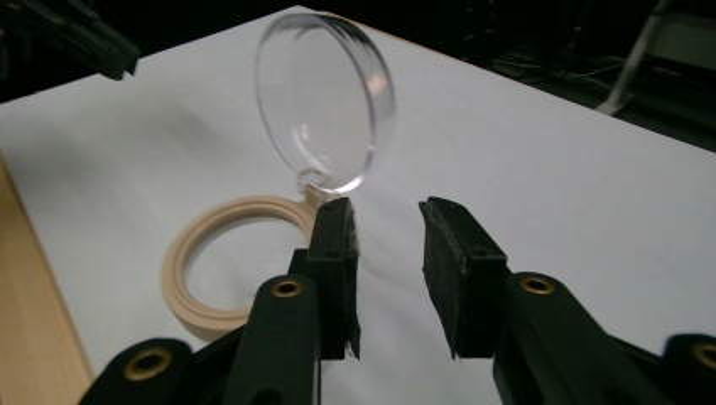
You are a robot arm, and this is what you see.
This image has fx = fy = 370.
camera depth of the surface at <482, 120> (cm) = 40.1
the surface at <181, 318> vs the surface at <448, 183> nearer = surface at <181, 318>
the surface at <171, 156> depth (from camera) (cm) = 38.0
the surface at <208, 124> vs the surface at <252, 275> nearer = surface at <252, 275>
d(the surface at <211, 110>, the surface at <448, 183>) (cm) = 29.1
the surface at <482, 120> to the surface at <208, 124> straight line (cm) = 30.7
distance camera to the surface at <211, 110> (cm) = 43.8
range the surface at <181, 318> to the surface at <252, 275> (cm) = 12.2
